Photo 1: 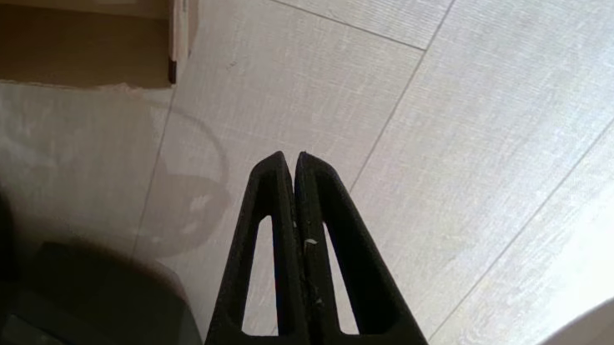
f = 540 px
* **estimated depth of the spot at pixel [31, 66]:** 36.0 cm.
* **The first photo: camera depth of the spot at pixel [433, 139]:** 54.0 cm.
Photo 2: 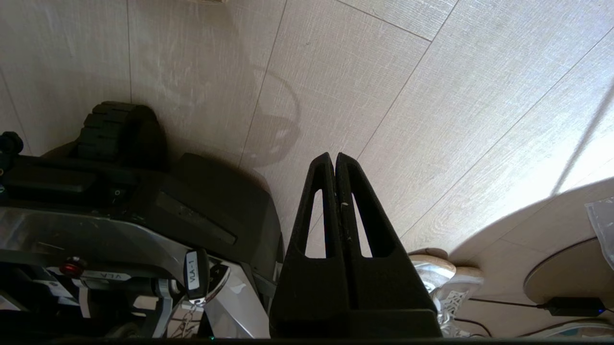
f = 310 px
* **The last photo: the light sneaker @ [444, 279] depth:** 72.3 cm.
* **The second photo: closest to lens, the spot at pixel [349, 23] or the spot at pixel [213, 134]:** The spot at pixel [349, 23].
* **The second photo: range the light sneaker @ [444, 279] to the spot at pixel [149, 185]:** 65.4 cm.
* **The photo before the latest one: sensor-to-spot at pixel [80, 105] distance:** 49.6 cm.
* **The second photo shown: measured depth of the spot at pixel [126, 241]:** 35.2 cm.
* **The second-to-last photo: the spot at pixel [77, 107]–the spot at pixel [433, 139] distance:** 34.0 cm.
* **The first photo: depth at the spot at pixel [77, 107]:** 49.7 cm.
